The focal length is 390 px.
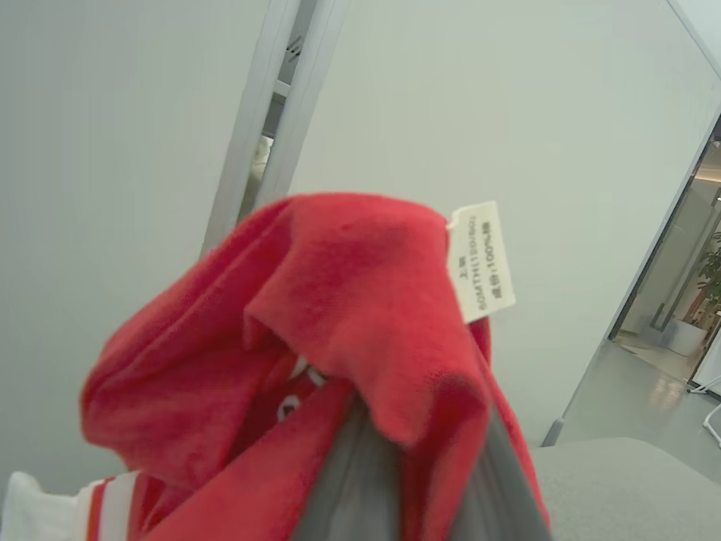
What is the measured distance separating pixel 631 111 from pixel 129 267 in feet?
3.055

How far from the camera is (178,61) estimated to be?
489mm

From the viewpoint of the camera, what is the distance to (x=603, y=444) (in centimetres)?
67.9

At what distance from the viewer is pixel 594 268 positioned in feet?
2.848

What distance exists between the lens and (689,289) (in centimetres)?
347.8

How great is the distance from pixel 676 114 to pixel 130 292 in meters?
1.112

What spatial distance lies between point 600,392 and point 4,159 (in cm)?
268.3

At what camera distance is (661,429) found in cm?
190.2

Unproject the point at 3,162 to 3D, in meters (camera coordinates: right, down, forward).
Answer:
(-0.373, -0.113, 0.454)

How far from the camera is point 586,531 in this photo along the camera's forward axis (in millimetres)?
417

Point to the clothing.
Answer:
(345,322)

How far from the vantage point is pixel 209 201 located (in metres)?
0.543

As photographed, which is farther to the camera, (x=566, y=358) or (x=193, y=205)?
(x=566, y=358)

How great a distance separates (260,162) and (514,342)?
62.2cm

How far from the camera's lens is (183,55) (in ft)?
1.605

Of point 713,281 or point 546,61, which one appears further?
point 713,281

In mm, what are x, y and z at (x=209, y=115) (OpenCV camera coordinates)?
(-181, -186, 516)

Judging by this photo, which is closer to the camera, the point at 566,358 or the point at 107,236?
the point at 107,236
